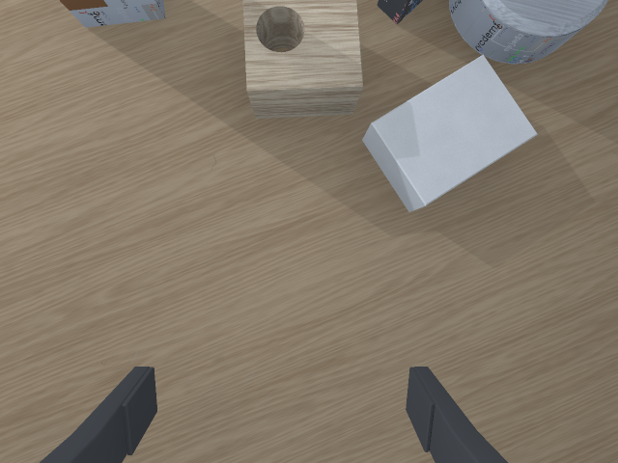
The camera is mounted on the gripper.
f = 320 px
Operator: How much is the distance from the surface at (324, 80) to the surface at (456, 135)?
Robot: 79 mm.
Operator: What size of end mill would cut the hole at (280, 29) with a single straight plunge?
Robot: 26 mm.
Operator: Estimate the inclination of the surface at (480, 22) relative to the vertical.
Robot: 0 deg.
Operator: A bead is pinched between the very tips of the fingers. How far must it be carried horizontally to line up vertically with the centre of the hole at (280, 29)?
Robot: 167 mm.
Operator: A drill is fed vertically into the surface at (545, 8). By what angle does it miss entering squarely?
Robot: 0 deg.
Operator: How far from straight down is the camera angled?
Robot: 4 deg.
